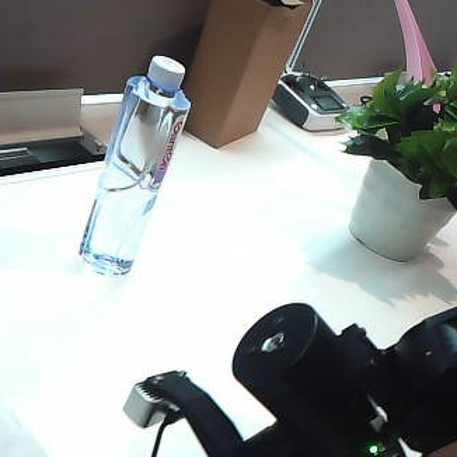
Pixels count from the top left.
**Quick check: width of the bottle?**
Looks like 60 millimetres.

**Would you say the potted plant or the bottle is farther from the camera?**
It's the potted plant.

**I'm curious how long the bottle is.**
Around 234 millimetres long.

